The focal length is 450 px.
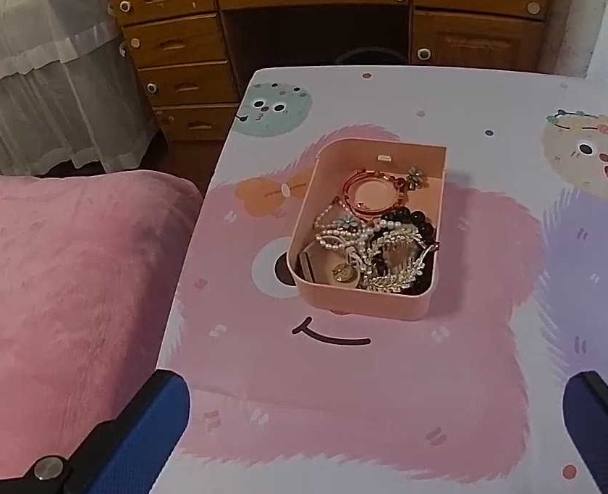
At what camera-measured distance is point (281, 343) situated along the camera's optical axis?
39.0 cm

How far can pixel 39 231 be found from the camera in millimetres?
705

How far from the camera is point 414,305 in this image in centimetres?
35.8

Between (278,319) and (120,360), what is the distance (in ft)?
1.113

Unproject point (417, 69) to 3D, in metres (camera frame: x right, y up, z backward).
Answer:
(0.157, 0.256, -0.591)

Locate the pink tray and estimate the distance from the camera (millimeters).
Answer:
(419, 306), 358 millimeters

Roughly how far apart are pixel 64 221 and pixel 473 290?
66.9 cm

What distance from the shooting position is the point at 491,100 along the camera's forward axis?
1.753ft

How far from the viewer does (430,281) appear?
373 mm

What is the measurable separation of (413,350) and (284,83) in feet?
1.398

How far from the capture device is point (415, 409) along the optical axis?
13.21 inches

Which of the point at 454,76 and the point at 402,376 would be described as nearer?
the point at 402,376

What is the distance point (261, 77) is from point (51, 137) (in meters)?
1.187

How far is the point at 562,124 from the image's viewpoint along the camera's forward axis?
1.610ft

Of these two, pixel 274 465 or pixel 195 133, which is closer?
pixel 274 465

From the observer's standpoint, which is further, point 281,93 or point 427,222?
point 281,93

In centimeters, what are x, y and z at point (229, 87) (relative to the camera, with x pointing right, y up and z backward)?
(-23.4, 46.8, -125.4)

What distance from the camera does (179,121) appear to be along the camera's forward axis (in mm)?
1405
